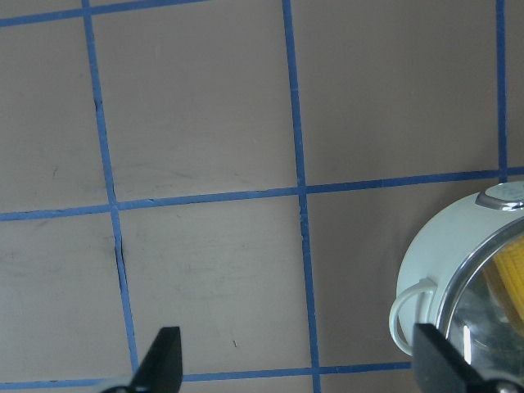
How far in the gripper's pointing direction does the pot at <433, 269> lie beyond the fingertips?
20.6 centimeters
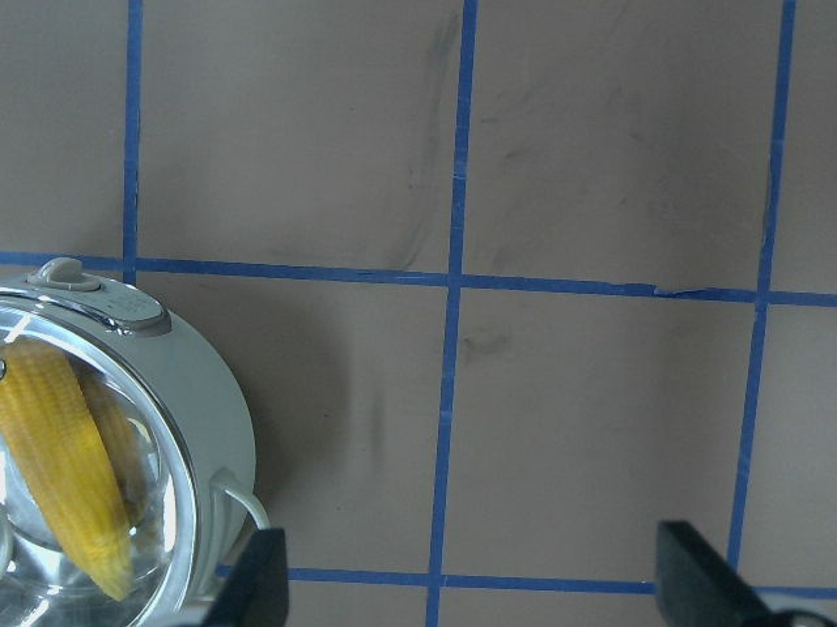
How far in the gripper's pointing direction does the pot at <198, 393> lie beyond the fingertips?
21.6 centimeters
